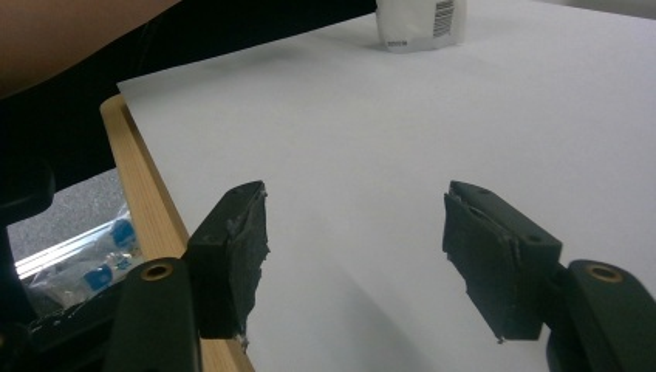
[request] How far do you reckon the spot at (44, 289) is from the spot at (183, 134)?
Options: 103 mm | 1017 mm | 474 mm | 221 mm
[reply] 1017 mm
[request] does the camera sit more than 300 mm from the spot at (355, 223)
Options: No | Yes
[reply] No
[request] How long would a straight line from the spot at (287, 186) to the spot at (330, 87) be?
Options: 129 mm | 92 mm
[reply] 129 mm
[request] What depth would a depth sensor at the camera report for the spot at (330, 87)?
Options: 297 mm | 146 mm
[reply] 297 mm
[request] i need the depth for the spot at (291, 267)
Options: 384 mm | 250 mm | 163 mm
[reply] 163 mm
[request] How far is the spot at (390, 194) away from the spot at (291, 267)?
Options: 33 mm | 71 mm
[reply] 71 mm
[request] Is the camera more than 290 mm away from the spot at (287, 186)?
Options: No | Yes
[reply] No
